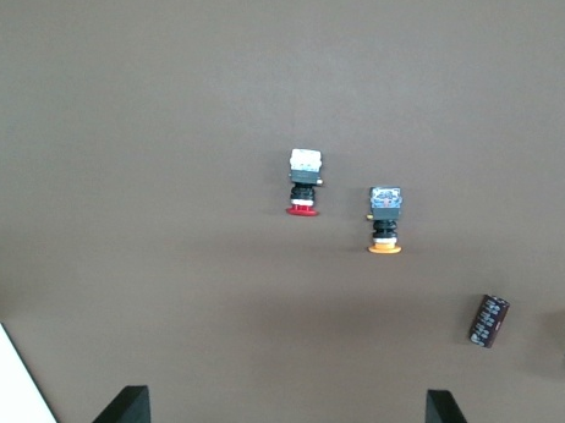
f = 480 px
How far away from the viewer does the surface at (136, 65) sit?
approx. 23.3 inches

I want to know how far the surface at (248, 154) is from the camera.
approx. 23.2 inches

What's the depth of the surface at (341, 175) in this frame?
approx. 22.9 inches

